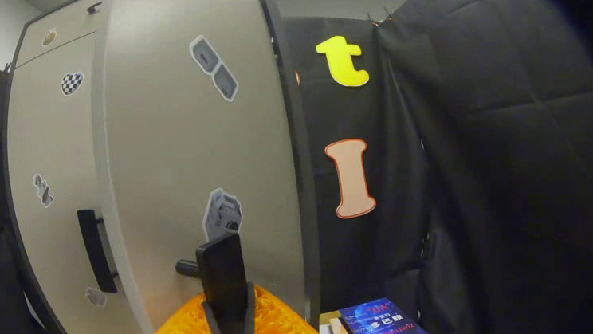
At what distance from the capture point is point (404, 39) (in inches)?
31.07

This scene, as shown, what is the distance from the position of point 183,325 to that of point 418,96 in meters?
0.937

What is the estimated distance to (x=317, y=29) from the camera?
80.5 cm

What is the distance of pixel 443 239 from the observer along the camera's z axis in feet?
2.602

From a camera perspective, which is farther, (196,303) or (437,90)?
(437,90)

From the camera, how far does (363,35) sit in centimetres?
82.8

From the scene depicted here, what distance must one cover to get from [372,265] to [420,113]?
1.980 feet

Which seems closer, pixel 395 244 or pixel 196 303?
pixel 196 303

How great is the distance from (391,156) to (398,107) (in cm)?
19.6

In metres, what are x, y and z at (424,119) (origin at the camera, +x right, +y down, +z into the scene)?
(0.454, -0.188, 0.802)

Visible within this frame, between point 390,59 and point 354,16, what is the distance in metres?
0.241

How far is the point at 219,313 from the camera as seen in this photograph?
10.0 cm

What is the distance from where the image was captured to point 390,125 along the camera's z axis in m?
0.816

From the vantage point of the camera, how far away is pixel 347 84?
0.804 meters

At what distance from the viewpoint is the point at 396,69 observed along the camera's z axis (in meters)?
0.840

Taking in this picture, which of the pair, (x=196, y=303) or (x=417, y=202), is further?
(x=417, y=202)

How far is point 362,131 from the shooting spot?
0.804 meters

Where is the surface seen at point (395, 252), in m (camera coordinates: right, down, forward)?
(0.366, 0.326, 0.814)

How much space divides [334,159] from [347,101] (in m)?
0.218

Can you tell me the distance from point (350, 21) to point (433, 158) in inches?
25.07

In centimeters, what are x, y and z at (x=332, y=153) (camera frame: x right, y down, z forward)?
(11.5, -4.8, 79.3)
